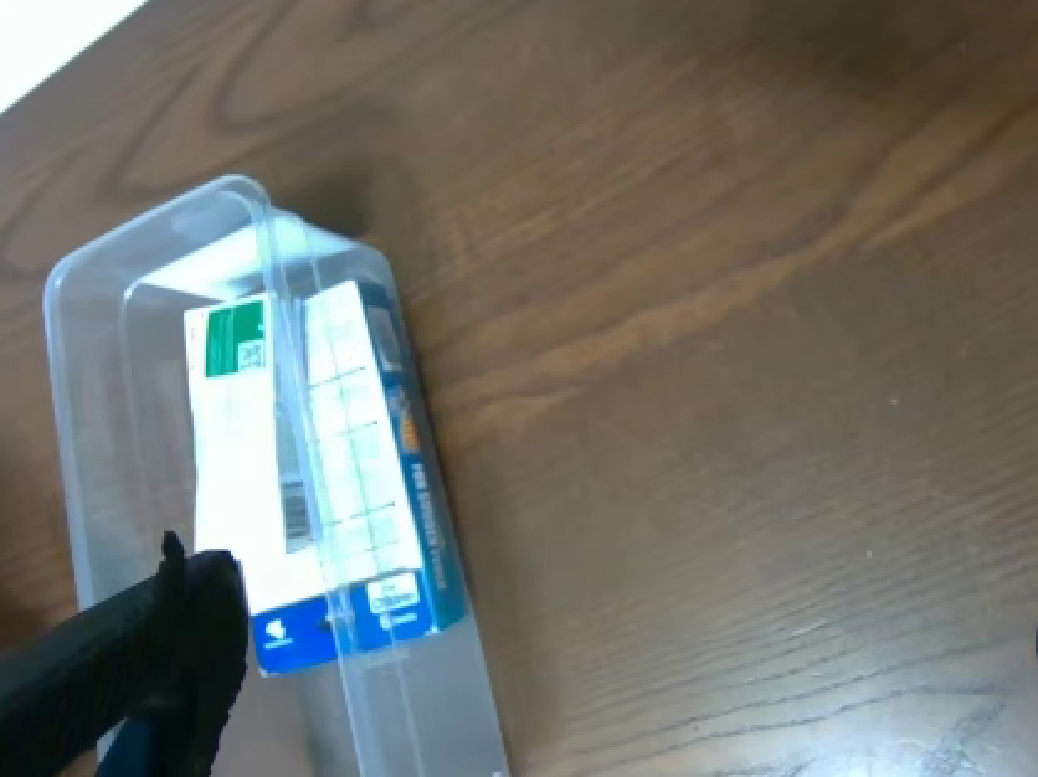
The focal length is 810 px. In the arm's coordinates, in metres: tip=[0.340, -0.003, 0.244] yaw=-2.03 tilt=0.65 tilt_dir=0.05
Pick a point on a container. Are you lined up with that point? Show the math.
Container: at (386, 713)
Where the gripper would land, going straight down: (858, 486)
Gap right in the picture ≈ -0.190 m
Gap up in the picture ≈ -0.097 m
Picture right, in the arm's axes = (cos(yaw), sin(yaw)) = (cos(-2.03), sin(-2.03)) = (-0.443, -0.896)
Picture up, in the arm's axes = (-sin(yaw), cos(yaw)) = (0.896, -0.443)
Move = gap right × picture right + gap up × picture up = -0.190 × (-0.443, -0.896) + (-0.097) × (0.896, -0.443) = (-0.003, 0.213) m
Target = tip + move = (0.340, -0.003) + (-0.003, 0.213) = (0.337, 0.210) m
Length of the move = √((-0.003)² + 0.213²) = 0.213 m
Lined up (within 0.02 m)? 0.213 ≥ 0.02, so no
